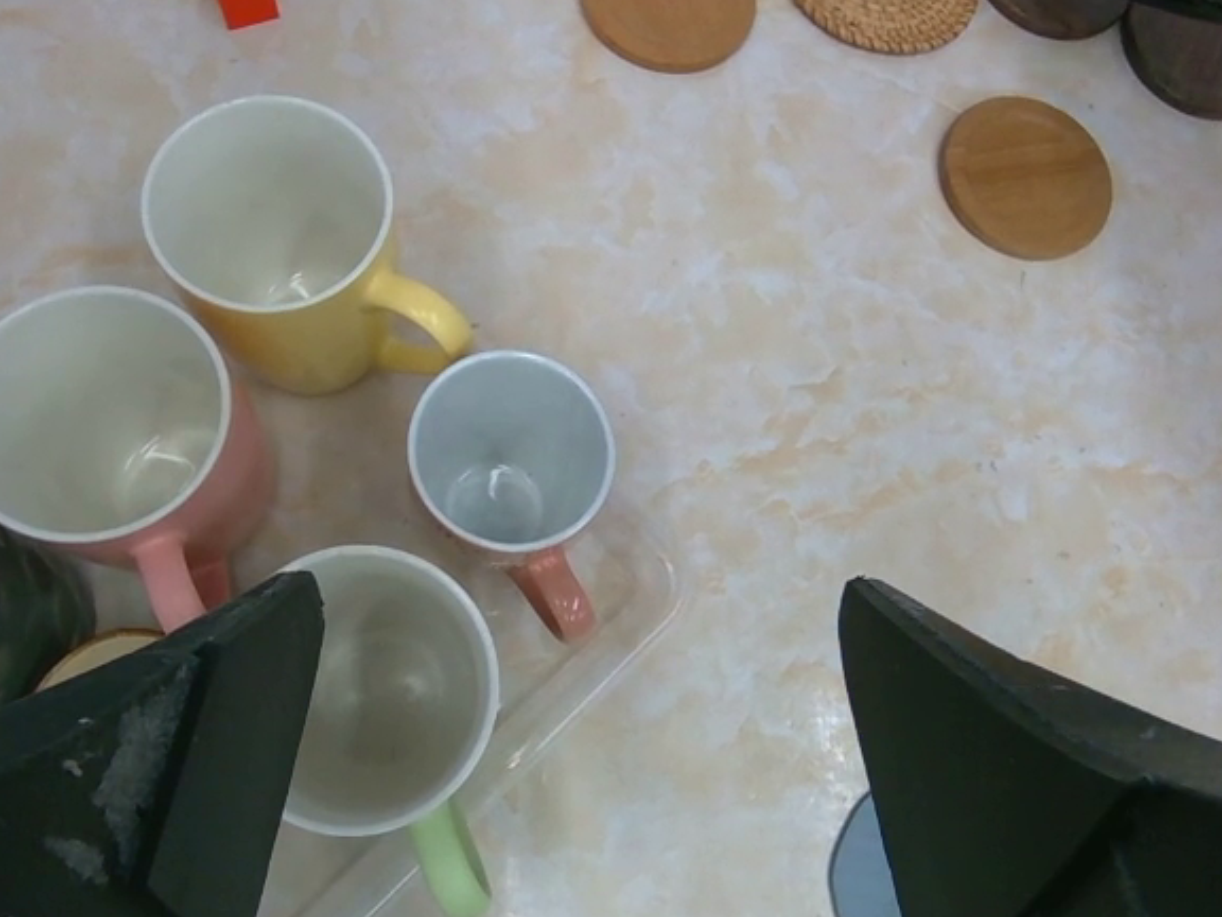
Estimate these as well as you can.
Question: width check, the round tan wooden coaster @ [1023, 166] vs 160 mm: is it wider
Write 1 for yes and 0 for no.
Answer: 0

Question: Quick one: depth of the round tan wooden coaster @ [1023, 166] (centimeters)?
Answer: About 45.7 cm.

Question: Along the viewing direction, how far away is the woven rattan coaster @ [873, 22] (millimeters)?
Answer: About 470 mm.

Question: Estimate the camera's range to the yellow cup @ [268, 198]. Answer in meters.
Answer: About 0.350 m.

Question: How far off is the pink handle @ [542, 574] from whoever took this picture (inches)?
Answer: About 12.2 in.

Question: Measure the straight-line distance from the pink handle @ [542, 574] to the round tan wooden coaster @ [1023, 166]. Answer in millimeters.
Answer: About 338 mm.

